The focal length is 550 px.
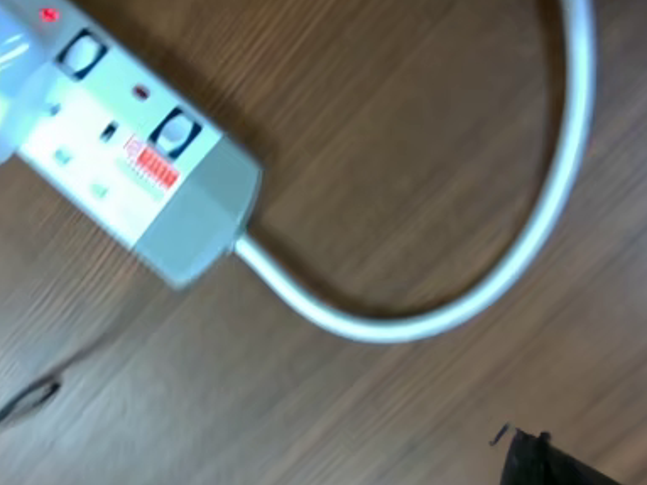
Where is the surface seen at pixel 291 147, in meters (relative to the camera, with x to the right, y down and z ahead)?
(-0.016, -0.044, 0.255)

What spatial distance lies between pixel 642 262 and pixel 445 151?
0.321ft

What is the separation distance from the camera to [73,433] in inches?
11.11

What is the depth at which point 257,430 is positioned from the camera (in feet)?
0.913

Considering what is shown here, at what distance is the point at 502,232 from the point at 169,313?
6.37 inches

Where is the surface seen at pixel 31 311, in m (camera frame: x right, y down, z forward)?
(-0.156, 0.037, 0.272)

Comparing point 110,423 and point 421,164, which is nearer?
point 421,164

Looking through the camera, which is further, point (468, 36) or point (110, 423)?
point (110, 423)

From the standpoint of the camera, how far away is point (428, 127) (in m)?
0.252

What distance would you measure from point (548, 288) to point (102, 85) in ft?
0.715

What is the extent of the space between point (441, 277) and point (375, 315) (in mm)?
35

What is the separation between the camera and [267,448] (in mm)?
280

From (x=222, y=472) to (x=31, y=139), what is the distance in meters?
0.193

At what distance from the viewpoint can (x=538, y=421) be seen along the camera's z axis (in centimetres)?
27.3

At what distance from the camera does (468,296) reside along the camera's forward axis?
26.1cm

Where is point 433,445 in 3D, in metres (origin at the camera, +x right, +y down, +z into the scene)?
(0.053, 0.100, 0.277)

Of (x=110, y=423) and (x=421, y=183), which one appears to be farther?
(x=110, y=423)

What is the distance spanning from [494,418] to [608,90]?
154 millimetres

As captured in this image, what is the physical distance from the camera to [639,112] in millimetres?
250

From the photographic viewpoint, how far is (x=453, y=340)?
26.8 cm

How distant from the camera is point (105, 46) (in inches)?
9.09
